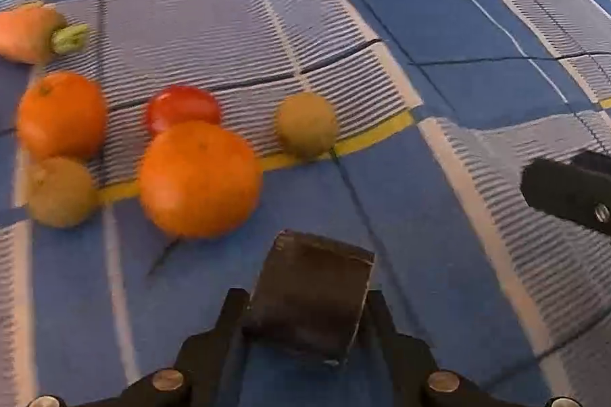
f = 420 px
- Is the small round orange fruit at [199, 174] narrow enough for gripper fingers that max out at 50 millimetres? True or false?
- True
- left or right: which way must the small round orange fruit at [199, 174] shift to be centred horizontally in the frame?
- Right
